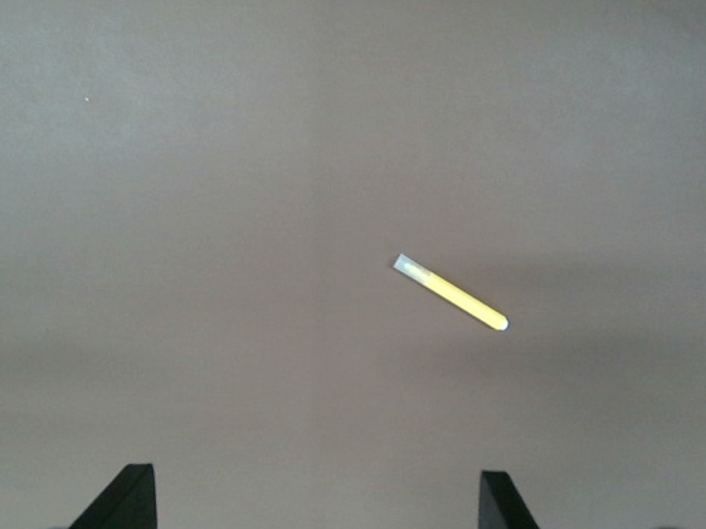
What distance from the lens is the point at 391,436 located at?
23.39 inches

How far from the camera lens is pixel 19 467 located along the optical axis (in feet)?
1.95

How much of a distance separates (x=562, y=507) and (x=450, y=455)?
0.15m

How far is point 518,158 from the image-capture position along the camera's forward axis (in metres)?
0.54

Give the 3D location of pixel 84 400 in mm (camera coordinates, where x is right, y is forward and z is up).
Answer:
(-286, 580, -145)

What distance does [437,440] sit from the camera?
596 millimetres

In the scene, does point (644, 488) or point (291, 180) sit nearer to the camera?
point (291, 180)

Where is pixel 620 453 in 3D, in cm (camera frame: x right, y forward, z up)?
(29.9, 60.2, -21.1)

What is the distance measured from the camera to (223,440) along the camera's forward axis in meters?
0.59

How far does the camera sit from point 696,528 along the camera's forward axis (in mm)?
624

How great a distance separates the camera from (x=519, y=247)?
1.817 ft

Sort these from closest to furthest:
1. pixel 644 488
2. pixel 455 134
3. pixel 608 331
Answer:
pixel 455 134, pixel 608 331, pixel 644 488

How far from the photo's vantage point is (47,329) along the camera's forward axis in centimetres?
56.3

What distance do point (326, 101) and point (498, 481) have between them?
0.45 metres

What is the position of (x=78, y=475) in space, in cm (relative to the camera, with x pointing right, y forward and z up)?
(-30.3, 59.7, -23.3)

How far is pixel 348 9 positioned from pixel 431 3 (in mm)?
77

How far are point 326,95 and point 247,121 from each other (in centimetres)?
7.9

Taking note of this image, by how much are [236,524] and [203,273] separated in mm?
292

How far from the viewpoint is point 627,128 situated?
53.2 centimetres

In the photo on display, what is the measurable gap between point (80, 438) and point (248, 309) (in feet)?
0.78

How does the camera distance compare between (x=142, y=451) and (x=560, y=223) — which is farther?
(x=142, y=451)

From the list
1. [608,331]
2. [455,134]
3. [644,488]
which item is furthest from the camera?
[644,488]
